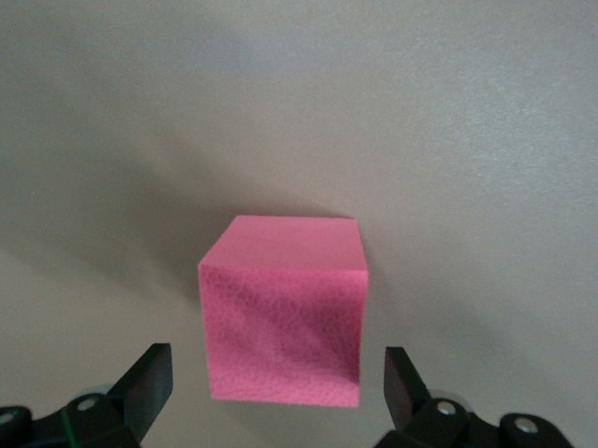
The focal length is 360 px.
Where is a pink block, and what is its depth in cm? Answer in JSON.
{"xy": [283, 279], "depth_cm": 12.1}
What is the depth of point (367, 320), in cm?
19.4
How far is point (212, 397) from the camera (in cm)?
13.9
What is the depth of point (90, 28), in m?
0.153
